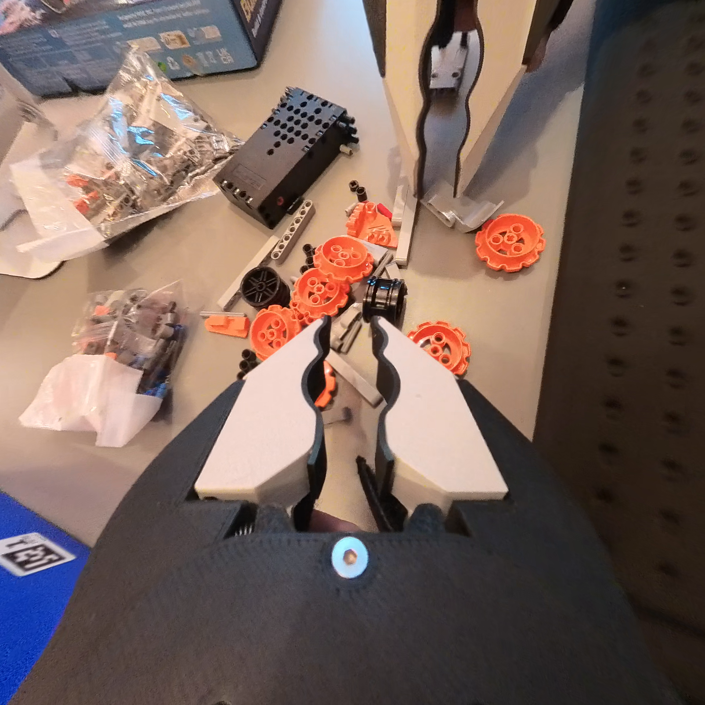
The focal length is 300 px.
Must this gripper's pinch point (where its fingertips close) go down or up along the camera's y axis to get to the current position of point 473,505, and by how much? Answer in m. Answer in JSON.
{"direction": "down", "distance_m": 0.047}

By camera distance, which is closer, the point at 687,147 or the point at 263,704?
the point at 263,704

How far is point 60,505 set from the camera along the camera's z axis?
21.9 centimetres

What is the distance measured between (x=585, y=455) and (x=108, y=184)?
387 millimetres

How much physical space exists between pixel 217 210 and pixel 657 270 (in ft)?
1.015

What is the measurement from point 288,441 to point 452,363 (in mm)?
129

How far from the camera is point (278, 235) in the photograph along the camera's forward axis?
24.0cm

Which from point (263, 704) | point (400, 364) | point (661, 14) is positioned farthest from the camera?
point (661, 14)

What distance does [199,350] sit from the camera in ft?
0.747

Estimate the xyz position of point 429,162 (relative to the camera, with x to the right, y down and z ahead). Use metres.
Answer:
(0.059, -0.146, 0.226)

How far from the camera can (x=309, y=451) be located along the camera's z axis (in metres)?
0.071

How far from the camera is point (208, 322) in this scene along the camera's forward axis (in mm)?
225

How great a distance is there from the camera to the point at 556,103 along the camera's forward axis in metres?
0.214

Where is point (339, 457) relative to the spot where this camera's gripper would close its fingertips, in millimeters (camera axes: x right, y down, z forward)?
(-9, 81, 34)

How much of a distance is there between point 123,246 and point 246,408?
11.35 inches

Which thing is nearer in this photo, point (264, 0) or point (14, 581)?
point (14, 581)

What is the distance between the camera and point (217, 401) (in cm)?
8.6

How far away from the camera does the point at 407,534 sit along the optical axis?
5.2cm

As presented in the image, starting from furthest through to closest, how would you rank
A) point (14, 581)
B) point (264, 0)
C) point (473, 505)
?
point (264, 0)
point (14, 581)
point (473, 505)

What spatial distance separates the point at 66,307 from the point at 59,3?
1.004 feet

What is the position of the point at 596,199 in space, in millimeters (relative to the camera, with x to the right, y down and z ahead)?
(145, -90, 175)

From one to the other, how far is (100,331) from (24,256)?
19.8cm

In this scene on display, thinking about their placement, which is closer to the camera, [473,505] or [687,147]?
[473,505]

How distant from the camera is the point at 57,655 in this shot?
0.042 meters

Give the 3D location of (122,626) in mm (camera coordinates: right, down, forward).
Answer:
(-33, 39, 42)

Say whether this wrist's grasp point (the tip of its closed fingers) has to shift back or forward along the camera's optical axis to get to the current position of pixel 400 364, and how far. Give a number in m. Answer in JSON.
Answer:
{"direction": "back", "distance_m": 0.050}

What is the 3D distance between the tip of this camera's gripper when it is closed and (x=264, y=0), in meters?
0.361
